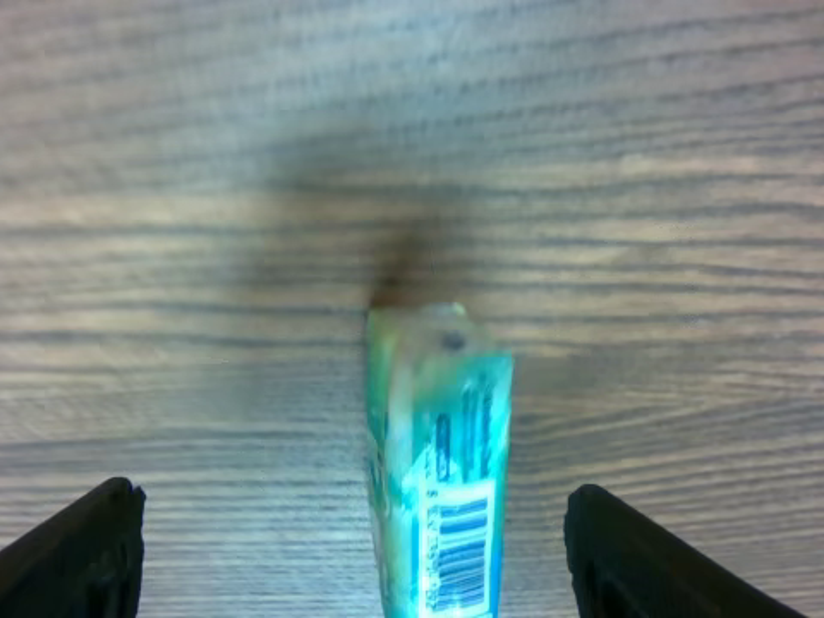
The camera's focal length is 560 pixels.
**Which lateral direction should the end effector move to get clear of the barcode?**
left

**In the camera view, which horizontal direction from the gripper is the green packet in?**
right

**The barcode doesn't move. Which direction in the frame, up or down, does the green packet have to travel to reach it?**
down

**Does pushing the gripper 3 centimeters ahead make its fingertips undershoot the barcode?**
No.

**Hey, if I nudge the gripper 1 centimeter forward, are the fingertips going to end up short of the green packet?**
Yes.

